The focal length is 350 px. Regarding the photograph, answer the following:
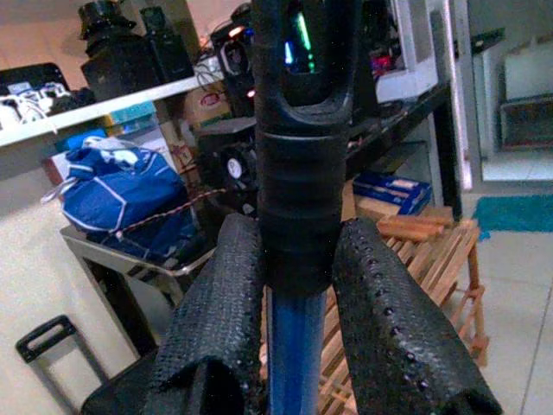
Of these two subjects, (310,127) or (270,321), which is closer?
(310,127)

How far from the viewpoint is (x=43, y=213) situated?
1.065m

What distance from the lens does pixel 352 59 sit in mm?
76

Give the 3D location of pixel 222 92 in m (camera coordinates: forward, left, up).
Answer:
(1.264, 0.194, 0.411)

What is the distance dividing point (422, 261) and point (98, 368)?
3.622ft

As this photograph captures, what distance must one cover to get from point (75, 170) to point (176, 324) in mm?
968

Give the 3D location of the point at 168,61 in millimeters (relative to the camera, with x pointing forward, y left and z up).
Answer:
(1143, 353, 472)

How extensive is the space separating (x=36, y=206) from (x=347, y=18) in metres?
1.230

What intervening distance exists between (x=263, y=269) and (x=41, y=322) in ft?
4.183

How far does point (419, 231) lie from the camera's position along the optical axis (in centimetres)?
81.8

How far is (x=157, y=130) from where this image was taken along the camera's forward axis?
112.5cm

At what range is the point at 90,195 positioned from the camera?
0.850 m

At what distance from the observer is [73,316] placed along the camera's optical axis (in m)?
1.129

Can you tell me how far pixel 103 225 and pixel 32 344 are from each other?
0.516 metres

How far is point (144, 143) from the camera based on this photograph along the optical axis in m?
1.086

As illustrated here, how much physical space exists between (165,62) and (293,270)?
3.959ft

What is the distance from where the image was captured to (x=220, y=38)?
41.60 inches

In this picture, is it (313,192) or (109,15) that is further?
(109,15)

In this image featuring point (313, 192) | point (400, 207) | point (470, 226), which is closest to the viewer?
point (313, 192)

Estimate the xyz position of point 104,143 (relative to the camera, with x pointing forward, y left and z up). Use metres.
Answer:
(0.938, 0.466, 0.167)

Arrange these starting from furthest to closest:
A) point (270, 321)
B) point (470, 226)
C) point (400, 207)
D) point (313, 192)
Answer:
point (400, 207) > point (470, 226) > point (270, 321) > point (313, 192)

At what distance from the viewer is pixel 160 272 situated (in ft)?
2.008
